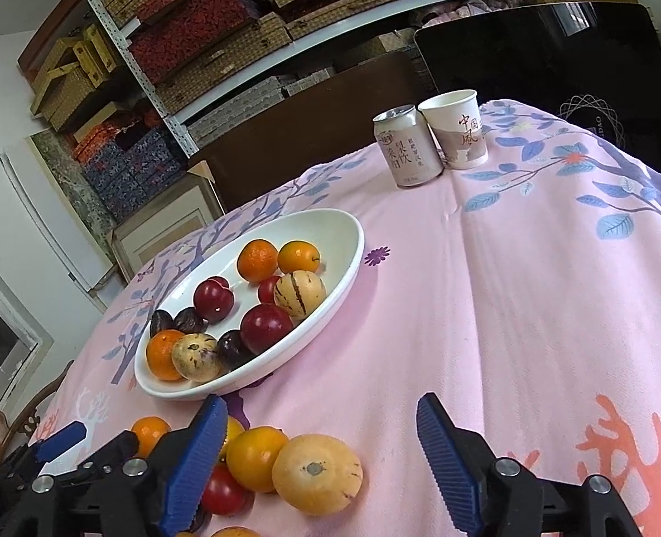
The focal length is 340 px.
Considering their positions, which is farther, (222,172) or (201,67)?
(222,172)

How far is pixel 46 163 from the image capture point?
115.5 centimetres

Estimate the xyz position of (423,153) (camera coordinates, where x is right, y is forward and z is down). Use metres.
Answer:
(0.107, 0.375, -0.135)

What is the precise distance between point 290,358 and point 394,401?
0.314 ft

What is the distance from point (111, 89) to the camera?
1207 millimetres

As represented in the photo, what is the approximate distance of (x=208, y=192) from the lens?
1229 millimetres

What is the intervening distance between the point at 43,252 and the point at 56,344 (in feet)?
1.334

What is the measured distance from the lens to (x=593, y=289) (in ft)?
0.524

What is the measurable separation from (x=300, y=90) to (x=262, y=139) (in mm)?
227

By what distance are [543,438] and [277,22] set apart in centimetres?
125.3

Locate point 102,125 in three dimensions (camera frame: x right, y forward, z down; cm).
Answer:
(-106.9, 127.5, -72.6)

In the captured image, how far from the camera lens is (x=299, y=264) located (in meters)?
0.306

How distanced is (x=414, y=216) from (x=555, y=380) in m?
0.230

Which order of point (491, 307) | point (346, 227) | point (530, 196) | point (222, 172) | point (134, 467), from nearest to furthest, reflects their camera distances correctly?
point (134, 467) → point (491, 307) → point (530, 196) → point (346, 227) → point (222, 172)

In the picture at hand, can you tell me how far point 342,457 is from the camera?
14.2 centimetres

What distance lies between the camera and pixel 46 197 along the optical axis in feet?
3.752

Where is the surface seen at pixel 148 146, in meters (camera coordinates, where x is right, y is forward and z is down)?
(-0.782, 1.289, -0.555)

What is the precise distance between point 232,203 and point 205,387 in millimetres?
1155

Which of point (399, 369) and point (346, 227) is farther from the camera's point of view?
point (346, 227)

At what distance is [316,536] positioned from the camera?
0.132 meters

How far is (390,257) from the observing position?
0.301 meters

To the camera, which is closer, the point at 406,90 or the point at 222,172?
the point at 406,90

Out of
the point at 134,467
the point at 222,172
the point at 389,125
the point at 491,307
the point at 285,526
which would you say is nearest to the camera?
the point at 134,467
